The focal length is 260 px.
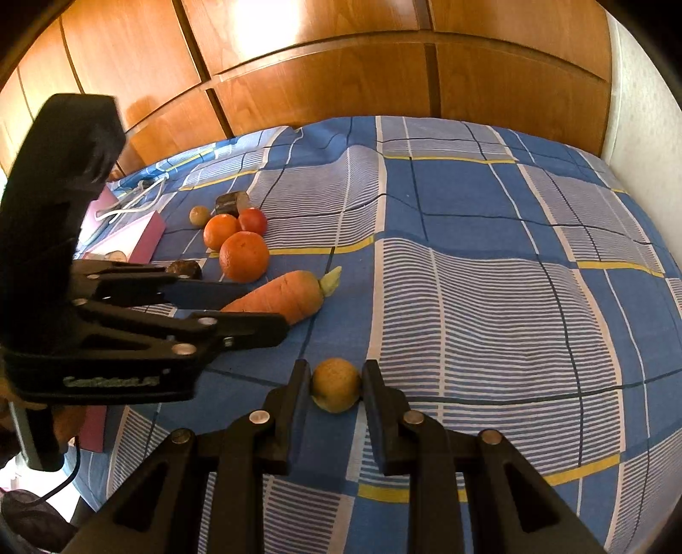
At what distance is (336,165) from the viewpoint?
0.906ft

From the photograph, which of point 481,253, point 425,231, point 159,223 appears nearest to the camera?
point 481,253

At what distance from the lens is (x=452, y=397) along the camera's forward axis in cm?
10.9

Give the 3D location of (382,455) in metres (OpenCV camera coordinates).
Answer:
(0.014, 0.047, 0.068)

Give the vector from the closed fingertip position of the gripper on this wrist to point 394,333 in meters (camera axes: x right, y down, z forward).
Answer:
(0.031, -0.017, 0.011)

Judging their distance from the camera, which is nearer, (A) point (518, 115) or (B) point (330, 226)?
(B) point (330, 226)

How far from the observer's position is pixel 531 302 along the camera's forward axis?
136 millimetres

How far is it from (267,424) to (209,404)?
9.0 centimetres

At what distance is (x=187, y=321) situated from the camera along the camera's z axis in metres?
0.093

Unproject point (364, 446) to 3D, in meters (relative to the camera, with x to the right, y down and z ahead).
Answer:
(0.014, 0.072, 0.111)

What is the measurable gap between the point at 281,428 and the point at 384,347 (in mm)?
78

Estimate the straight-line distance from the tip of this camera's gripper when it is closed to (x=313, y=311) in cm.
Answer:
4.2

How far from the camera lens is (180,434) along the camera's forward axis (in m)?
0.064

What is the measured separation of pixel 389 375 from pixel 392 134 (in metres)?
0.313

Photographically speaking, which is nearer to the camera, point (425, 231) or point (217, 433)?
point (217, 433)

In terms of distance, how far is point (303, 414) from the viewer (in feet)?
0.314

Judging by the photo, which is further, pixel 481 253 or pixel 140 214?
pixel 140 214

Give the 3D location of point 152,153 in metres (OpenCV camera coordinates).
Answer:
(-0.436, -0.343, 0.440)

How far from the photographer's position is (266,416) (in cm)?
7.8

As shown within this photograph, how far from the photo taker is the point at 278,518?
0.306 ft

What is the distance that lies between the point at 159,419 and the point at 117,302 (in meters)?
0.084

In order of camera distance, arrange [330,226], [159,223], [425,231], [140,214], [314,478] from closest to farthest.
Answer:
[314,478] < [425,231] < [330,226] < [159,223] < [140,214]

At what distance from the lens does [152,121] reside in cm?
37.4

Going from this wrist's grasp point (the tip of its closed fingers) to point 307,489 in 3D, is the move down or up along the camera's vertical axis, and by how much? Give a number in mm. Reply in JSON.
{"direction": "down", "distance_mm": 57}

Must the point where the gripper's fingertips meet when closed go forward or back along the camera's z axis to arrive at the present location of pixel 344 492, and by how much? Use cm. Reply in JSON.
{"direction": "back", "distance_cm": 3.1}

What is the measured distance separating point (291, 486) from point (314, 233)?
185 millimetres

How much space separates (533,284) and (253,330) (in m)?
0.179
